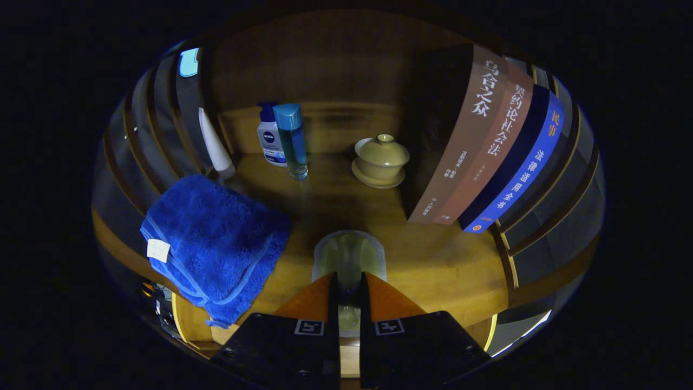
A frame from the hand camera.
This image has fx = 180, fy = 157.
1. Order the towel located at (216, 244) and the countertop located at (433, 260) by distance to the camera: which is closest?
towel
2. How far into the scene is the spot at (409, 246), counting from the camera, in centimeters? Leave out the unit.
21.0
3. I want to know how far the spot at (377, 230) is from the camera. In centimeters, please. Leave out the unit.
22.5
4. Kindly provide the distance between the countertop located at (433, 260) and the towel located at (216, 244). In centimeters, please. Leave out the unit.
24.8
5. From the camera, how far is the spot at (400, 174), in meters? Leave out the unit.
0.264
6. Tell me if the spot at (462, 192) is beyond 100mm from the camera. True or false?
True
